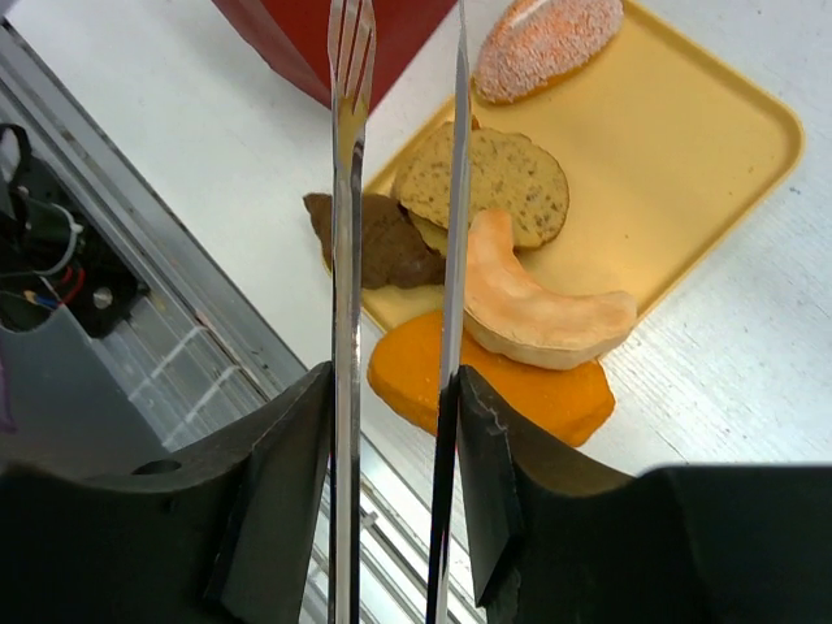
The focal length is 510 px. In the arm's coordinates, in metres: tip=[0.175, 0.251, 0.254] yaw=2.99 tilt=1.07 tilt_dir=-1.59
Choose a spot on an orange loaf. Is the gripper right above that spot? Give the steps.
Orange loaf: pixel (567, 403)
Where the gripper would land: (483, 395)
Offset right in the picture: about 0.056 m
Offset up in the picture: about -0.007 m
Picture right, in the arm's axes = (cos(yaw), sin(yaw)) = (cos(2.99), sin(2.99)) = (-0.989, 0.151)
Picture up, in the arm's axes = (-sin(yaw), cos(yaw)) = (-0.151, -0.989)
Move = offset right * picture right + offset up * picture up = 0.056 * (-0.989, 0.151) + (-0.007) * (-0.151, -0.989) = (-0.054, 0.015) m
New position = tip + move = (0.175, 0.251) + (-0.054, 0.015) = (0.121, 0.266) m
Distance to move = sqrt((-0.054)^2 + 0.015^2) = 0.056 m
Lined up (within 0.02 m)? 0.056 >= 0.02, so no
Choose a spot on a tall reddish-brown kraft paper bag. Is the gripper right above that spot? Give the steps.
Tall reddish-brown kraft paper bag: pixel (284, 29)
Where the gripper would land: (483, 395)
Offset right in the picture: about -0.104 m
Offset up in the picture: about 0.216 m
Picture right, in the arm's axes = (cos(yaw), sin(yaw)) = (cos(2.99), sin(2.99)) = (-0.989, 0.151)
Picture up, in the arm's axes = (-sin(yaw), cos(yaw)) = (-0.151, -0.989)
Move = offset right * picture right + offset up * picture up = -0.104 * (-0.989, 0.151) + 0.216 * (-0.151, -0.989) = (0.070, -0.229) m
New position = tip + move = (0.175, 0.251) + (0.070, -0.229) = (0.245, 0.022) m
Distance to move = sqrt(0.070^2 + (-0.229)^2) = 0.239 m
Lined up (within 0.02 m)? 0.239 >= 0.02, so no
